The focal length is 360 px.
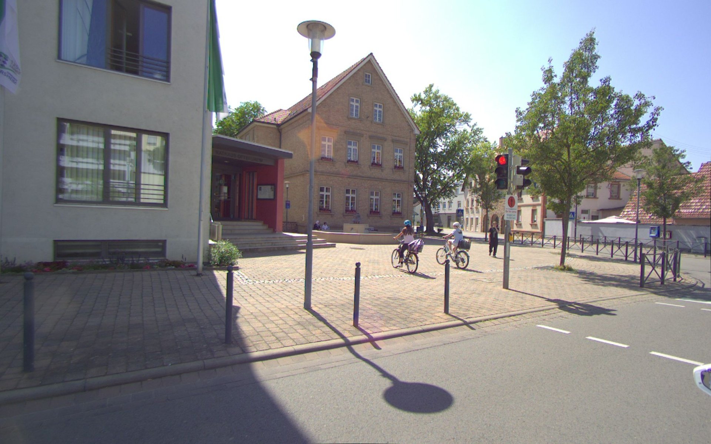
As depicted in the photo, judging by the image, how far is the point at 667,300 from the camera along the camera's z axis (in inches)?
305

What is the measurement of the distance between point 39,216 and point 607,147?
49.4ft

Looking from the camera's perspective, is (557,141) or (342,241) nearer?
(557,141)

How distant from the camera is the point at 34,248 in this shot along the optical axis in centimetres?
845

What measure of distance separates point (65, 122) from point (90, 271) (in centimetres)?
400

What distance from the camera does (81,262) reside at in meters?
8.12

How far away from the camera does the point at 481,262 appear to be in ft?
44.8

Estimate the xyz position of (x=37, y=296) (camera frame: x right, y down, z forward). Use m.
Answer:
(-5.04, 1.09, 5.73)

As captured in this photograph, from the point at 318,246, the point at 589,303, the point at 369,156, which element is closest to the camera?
the point at 589,303

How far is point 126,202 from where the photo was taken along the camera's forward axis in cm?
951

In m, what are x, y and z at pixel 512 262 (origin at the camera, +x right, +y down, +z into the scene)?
(6.00, 1.41, 14.20)

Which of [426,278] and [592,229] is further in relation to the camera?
[592,229]

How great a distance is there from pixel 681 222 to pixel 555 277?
25893mm

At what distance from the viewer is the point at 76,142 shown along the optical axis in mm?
9179

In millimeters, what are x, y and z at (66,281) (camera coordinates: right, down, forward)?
(-5472, 1015, 6829)

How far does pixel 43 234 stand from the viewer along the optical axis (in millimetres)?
8506

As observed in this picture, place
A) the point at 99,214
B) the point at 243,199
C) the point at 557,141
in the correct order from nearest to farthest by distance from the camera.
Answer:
the point at 99,214 < the point at 557,141 < the point at 243,199

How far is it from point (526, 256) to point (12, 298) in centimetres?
1739

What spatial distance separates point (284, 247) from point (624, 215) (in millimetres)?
37702

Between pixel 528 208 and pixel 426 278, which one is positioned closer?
pixel 426 278

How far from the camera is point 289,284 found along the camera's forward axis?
7.84 m

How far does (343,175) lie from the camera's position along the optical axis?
31.5 m

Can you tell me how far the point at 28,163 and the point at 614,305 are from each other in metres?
13.0
